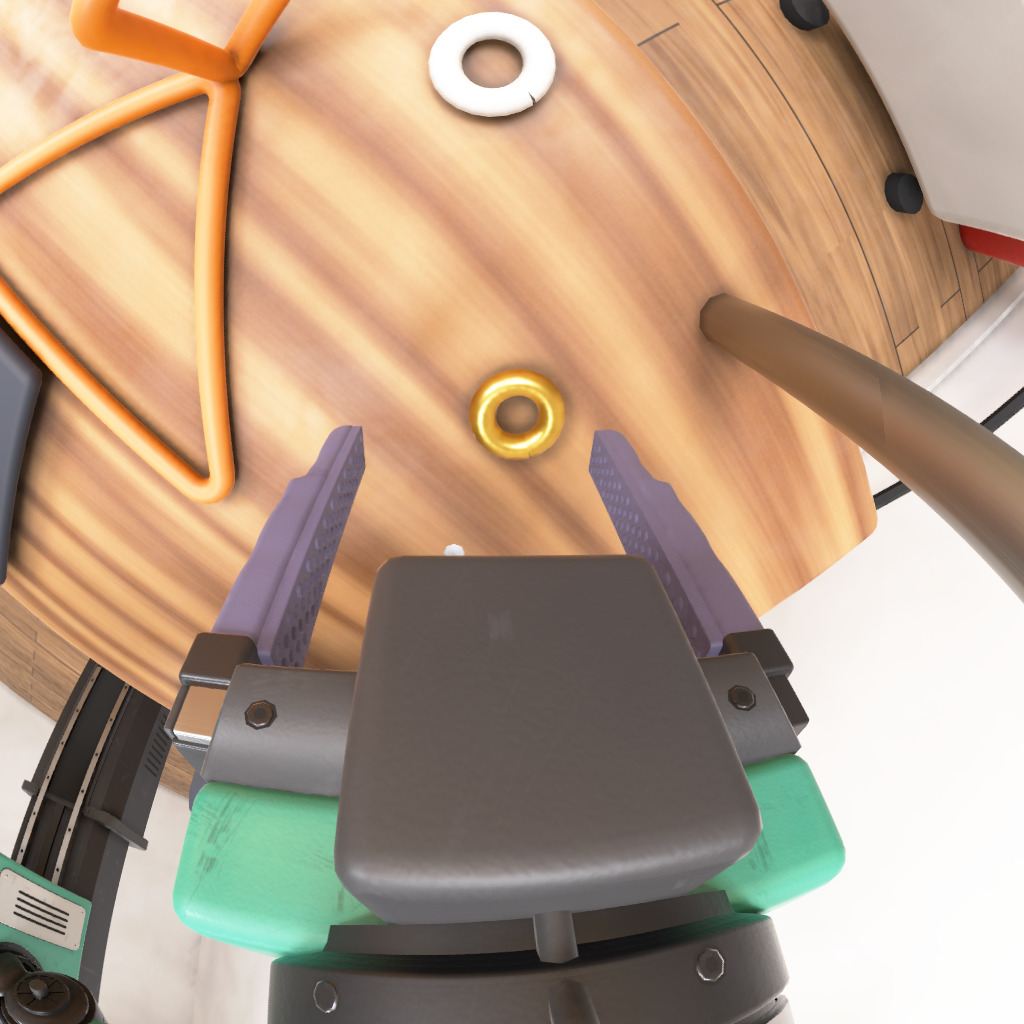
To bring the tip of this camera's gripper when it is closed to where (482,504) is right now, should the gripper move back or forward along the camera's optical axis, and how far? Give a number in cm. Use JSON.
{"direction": "forward", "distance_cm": 7.6}

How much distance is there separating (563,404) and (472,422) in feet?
0.13

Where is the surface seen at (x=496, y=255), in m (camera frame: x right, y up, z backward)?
(-0.006, 0.104, -0.175)

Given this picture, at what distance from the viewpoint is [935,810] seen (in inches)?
19.34

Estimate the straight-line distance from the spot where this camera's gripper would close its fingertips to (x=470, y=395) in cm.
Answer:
5.2

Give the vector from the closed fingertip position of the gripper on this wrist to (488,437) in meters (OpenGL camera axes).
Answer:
(0.001, 0.010, -0.043)

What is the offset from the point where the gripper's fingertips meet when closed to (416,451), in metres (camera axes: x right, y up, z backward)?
(-0.034, 0.006, -0.056)

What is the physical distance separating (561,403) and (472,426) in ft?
0.13

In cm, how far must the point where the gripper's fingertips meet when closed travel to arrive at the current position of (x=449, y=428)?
5.6

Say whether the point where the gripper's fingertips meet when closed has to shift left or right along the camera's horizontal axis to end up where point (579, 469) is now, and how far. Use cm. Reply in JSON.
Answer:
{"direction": "right", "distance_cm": 4.5}

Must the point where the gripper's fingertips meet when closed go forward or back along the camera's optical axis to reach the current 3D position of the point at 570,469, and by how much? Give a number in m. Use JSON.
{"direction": "forward", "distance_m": 0.069}

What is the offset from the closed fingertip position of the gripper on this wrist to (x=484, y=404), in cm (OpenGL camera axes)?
(0.0, 2.3, -3.4)

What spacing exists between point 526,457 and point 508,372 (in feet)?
0.13

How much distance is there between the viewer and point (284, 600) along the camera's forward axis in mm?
86

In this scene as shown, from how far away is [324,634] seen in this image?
11.40 inches

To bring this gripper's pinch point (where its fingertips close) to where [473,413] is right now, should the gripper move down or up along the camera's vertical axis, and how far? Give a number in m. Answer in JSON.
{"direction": "up", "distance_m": 0.020}

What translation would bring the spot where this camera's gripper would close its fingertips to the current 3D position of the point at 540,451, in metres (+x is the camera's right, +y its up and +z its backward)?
(0.025, 0.005, -0.050)

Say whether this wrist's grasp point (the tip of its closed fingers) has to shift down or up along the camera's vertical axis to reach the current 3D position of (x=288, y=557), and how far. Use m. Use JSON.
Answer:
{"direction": "down", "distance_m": 0.033}

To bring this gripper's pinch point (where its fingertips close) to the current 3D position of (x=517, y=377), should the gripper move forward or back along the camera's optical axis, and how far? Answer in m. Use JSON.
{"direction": "forward", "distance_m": 0.029}

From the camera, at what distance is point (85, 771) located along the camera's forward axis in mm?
385
